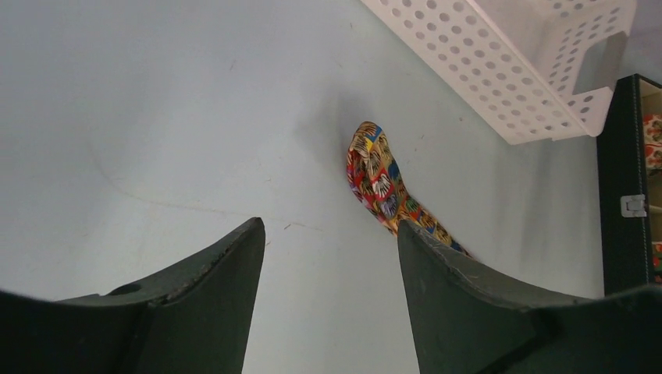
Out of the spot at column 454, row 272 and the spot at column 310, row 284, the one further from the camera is the spot at column 310, row 284.
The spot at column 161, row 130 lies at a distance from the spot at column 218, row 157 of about 4 cm.
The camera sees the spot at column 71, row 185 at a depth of 20 cm.
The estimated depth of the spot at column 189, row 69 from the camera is 23 cm.
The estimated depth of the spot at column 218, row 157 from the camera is 24 cm.
